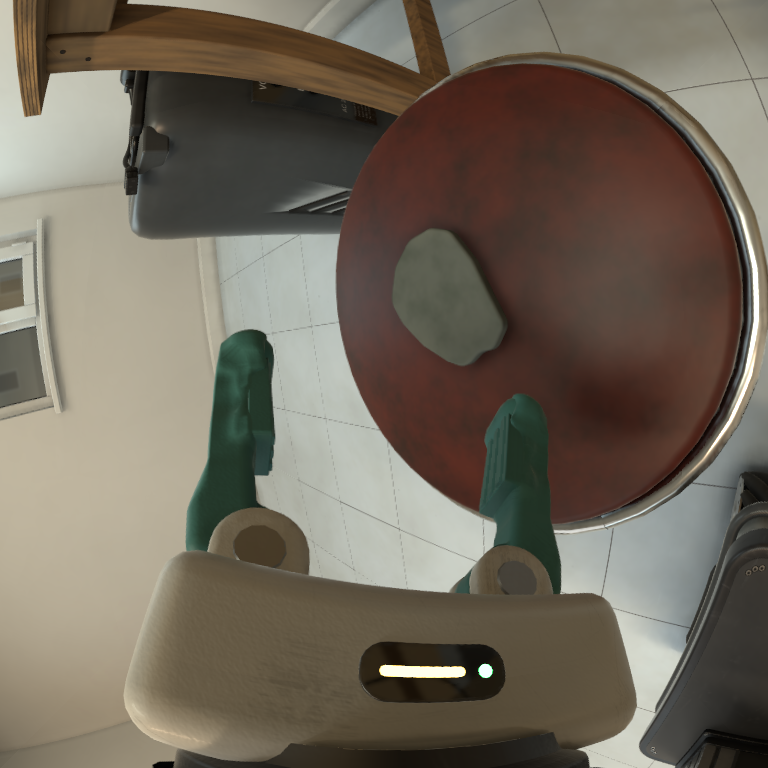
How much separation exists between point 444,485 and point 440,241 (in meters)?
0.149

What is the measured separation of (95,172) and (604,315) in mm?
2008

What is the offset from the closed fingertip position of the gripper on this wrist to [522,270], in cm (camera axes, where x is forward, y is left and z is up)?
(4.2, -6.3, 5.4)

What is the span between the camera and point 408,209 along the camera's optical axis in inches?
8.23

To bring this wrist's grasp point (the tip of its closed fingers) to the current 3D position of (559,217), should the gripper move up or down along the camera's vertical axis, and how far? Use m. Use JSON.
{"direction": "up", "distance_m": 0.074}

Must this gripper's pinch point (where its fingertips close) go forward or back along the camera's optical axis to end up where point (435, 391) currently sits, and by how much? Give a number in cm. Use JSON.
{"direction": "forward", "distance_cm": 10.1}

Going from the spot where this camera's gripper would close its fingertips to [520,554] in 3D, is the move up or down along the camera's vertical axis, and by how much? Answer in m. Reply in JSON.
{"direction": "down", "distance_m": 0.035}

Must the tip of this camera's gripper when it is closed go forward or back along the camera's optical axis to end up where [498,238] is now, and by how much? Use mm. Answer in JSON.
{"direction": "forward", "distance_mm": 48}

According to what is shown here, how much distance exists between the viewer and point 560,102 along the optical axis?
129mm

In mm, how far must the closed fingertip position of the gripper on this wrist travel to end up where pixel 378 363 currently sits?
137

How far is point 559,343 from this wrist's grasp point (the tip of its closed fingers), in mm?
88

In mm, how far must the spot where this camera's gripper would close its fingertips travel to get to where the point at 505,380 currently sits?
87

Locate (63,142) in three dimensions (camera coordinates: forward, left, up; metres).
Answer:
(0.899, 1.226, 0.924)

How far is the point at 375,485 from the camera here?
110.1cm

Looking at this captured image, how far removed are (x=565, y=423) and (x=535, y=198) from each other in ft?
0.342

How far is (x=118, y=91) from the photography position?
0.781 meters

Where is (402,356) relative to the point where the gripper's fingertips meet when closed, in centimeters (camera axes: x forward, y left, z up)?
(11.7, -1.0, 1.9)

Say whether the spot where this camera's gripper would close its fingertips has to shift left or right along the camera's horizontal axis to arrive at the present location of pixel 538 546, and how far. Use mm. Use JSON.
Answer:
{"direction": "right", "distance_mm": 34}

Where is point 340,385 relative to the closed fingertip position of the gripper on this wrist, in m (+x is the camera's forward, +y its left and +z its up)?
(1.006, 0.129, -0.003)

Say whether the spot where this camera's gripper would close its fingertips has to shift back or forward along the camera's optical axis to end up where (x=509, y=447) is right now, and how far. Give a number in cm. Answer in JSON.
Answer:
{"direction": "back", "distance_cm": 2.1}
